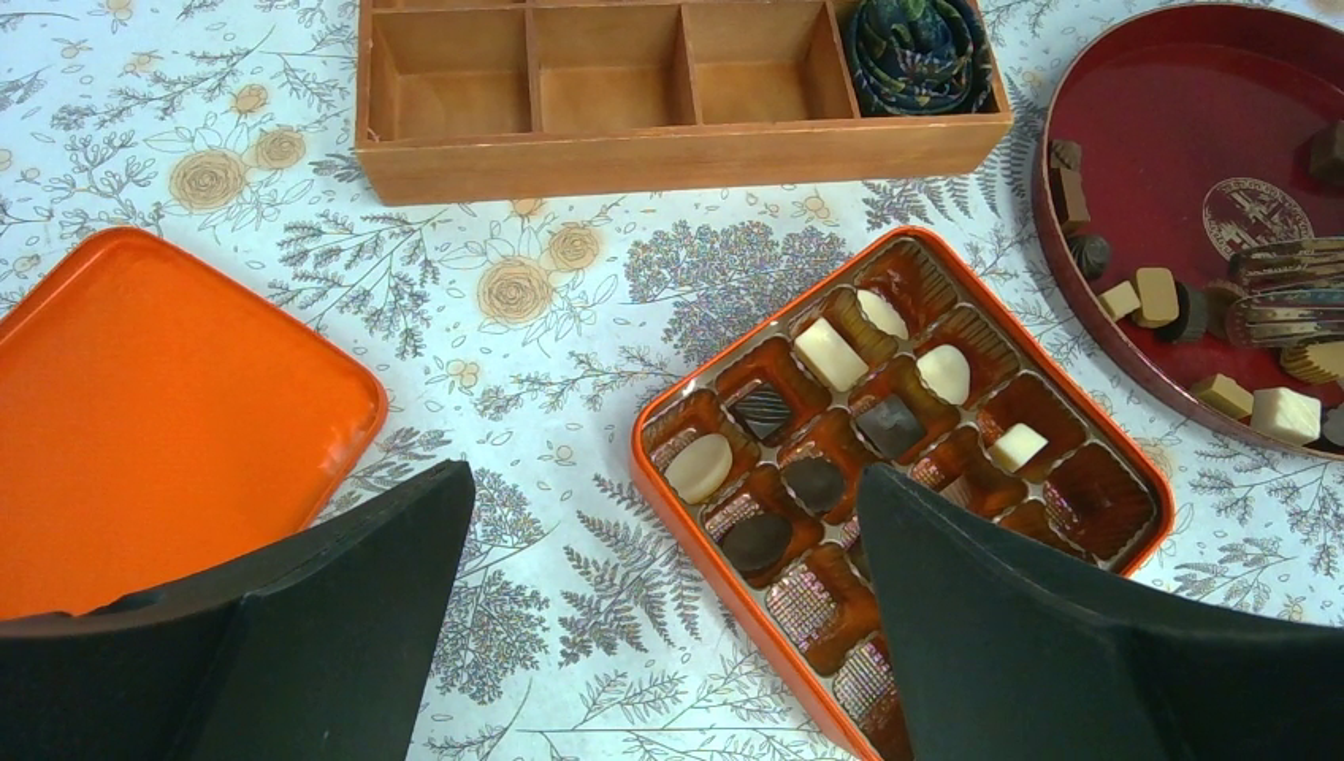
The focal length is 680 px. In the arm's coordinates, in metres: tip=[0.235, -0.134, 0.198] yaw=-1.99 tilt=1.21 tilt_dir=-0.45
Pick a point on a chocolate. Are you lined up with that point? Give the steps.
Chocolate: at (758, 539)
Where the gripper would land if lowered vertically: (642, 558)
Gap right in the image: about 0.052 m
Gap up in the image: about 0.007 m
Image right, in the arm's axes = (cos(yaw), sin(yaw)) = (cos(-1.99), sin(-1.99)) = (-0.407, -0.913)
Image up, in the arm's axes = (-sin(yaw), cos(yaw)) = (0.913, -0.407)
Move = gap right * image right + gap up * image up = 0.052 * (-0.407, -0.913) + 0.007 * (0.913, -0.407) = (-0.015, -0.050) m
Goal = tip + move = (0.235, -0.134) + (-0.015, -0.050) = (0.220, -0.184) m
Distance to move = sqrt((-0.015)^2 + (-0.050)^2) = 0.052 m
Lined up (within 0.02 m)? 0.052 >= 0.02, so no
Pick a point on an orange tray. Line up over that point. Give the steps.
Orange tray: at (194, 416)
Where the gripper would land if lowered vertically: (642, 558)
Gap right in the image: about -0.219 m
Gap up in the image: about 0.064 m
Image right, in the arm's axes = (cos(yaw), sin(yaw)) = (cos(-1.99), sin(-1.99)) = (-0.407, -0.913)
Image up, in the arm's axes = (-sin(yaw), cos(yaw)) = (0.913, -0.407)
Move = gap right * image right + gap up * image up = -0.219 * (-0.407, -0.913) + 0.064 * (0.913, -0.407) = (0.148, 0.174) m
Goal = tip + move = (0.235, -0.134) + (0.148, 0.174) = (0.383, 0.040) m
Distance to move = sqrt(0.148^2 + 0.174^2) = 0.228 m
Already lined up (within 0.02 m)? 0.228 >= 0.02, so no
